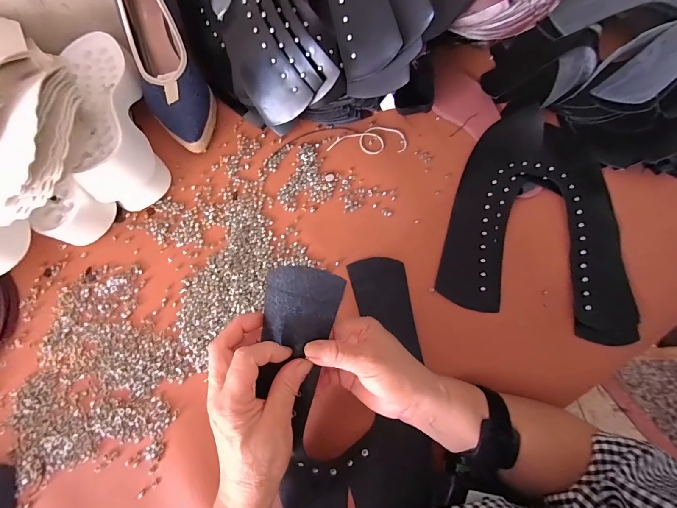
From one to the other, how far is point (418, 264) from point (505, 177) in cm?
16.0

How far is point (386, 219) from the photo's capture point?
41.5 cm

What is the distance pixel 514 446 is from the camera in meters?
0.285

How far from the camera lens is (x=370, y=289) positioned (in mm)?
385

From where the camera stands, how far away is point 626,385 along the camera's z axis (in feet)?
3.339

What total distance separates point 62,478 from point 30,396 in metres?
0.089

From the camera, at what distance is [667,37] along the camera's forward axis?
418 mm

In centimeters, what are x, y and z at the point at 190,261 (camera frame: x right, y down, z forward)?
(-17.5, 0.9, 39.7)

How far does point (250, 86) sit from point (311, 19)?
3.72 inches

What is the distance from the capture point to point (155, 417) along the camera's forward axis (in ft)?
1.123

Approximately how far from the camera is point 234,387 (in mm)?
243

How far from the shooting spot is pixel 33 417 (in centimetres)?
34.0

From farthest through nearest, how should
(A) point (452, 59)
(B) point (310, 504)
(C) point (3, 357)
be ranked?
(A) point (452, 59), (C) point (3, 357), (B) point (310, 504)

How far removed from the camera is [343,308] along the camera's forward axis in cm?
37.6

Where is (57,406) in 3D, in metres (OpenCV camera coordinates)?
(-0.288, 0.156, 0.344)

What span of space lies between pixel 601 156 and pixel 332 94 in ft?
1.179

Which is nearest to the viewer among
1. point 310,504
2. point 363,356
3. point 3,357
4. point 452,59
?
point 363,356

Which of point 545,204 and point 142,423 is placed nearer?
point 142,423

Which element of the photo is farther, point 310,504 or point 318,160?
point 318,160

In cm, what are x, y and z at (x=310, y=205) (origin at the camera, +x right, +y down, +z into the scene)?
(-3.6, -6.2, 42.1)

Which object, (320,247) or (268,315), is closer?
(268,315)

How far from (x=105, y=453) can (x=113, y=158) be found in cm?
29.1

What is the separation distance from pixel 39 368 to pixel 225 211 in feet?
0.835
